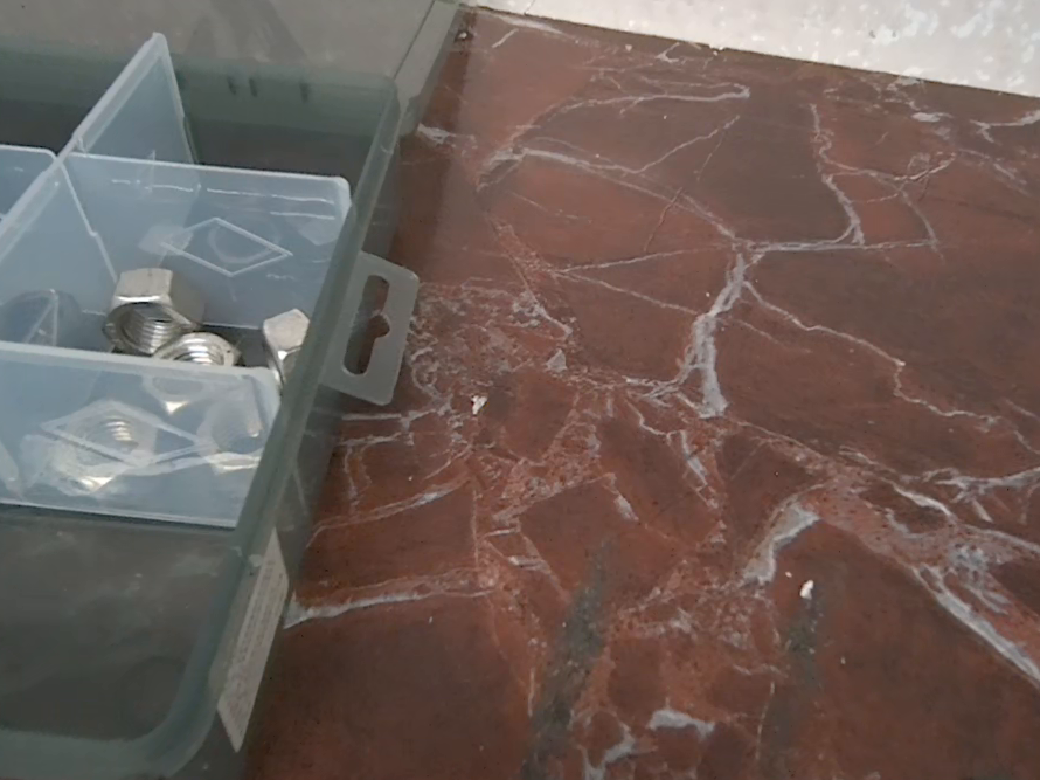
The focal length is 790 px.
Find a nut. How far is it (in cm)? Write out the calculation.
Location: (158, 309)
Edges: (104, 332), (189, 283)
Span in the image = √((189 − 104)² + (332 − 283)²) = 98 px
Real span ≈ 2.6 cm
Depth = focal length × real span ÷ span in the image = 790 × 2.6 ÷ 98 = 21.0 cm
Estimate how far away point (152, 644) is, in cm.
17.9
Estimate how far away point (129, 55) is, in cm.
25.2
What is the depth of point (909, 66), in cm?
41.7
